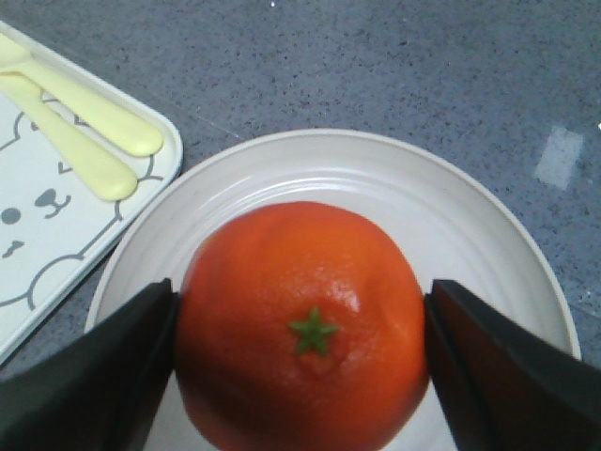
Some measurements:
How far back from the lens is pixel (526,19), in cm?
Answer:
~32.0 centimetres
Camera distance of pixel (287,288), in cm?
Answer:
~9.8 centimetres
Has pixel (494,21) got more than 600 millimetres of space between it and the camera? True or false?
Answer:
False
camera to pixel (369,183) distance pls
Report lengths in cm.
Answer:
~23.6 centimetres
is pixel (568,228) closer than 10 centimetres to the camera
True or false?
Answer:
False
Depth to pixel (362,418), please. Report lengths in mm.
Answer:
~95 millimetres
